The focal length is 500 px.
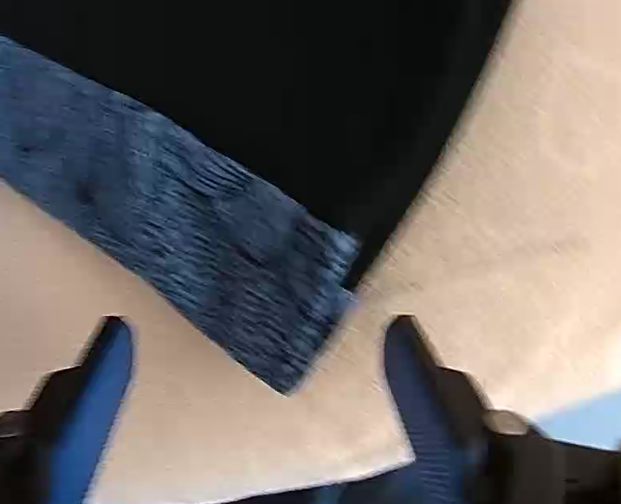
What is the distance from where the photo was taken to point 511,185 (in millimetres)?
159

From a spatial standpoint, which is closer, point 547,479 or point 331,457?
point 547,479

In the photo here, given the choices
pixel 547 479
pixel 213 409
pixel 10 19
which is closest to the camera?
pixel 547 479

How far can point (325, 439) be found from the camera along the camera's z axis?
0.579ft

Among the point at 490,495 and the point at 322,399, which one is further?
the point at 322,399

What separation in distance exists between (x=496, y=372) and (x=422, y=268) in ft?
0.15

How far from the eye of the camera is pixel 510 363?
0.531 ft

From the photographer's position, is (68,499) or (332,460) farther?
(332,460)

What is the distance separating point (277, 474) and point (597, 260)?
0.465 ft

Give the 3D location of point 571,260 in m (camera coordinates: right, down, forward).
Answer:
(0.091, 0.005, 0.155)

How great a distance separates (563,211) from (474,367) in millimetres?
61

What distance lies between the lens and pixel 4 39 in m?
0.14

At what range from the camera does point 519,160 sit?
0.516 feet

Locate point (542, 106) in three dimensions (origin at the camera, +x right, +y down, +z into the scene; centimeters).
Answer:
(8.2, -4.8, 15.4)

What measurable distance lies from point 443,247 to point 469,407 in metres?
0.09

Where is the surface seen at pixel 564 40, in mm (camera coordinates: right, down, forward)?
(94, -72, 149)

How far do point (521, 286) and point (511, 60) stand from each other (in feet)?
0.26

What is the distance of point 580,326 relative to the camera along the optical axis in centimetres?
15.5

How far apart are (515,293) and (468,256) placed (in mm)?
22

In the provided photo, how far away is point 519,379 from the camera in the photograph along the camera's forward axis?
0.16 metres

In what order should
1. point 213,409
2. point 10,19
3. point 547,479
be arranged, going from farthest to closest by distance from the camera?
point 213,409 > point 10,19 > point 547,479

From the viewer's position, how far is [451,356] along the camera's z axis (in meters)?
0.17

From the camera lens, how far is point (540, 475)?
0.219 ft
